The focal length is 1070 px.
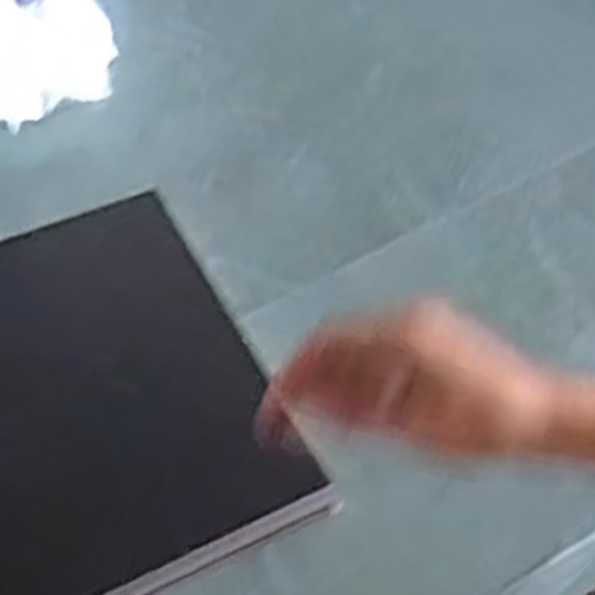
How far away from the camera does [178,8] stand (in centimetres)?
86.1

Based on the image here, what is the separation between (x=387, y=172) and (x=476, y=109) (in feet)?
0.322

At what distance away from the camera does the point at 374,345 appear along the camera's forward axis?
44.6 cm

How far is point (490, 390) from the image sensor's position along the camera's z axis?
0.445 m

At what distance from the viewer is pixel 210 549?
0.541 m

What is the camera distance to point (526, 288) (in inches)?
25.53

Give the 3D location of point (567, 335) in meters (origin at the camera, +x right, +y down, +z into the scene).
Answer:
(0.162, 0.022, 0.631)

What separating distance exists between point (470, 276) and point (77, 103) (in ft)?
0.965

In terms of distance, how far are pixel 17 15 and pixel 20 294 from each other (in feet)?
0.603

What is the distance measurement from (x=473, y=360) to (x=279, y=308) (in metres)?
0.223

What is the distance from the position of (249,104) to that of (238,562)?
370 millimetres

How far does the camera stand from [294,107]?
777 mm

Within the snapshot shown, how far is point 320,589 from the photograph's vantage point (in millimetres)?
532

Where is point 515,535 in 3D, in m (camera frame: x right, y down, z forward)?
(0.114, 0.124, 0.542)

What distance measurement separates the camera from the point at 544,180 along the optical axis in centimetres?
71.2

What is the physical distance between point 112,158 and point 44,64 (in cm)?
7.0

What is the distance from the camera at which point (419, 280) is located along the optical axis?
673 mm

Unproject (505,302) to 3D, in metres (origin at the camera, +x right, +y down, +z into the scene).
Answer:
(0.124, 0.003, 0.635)
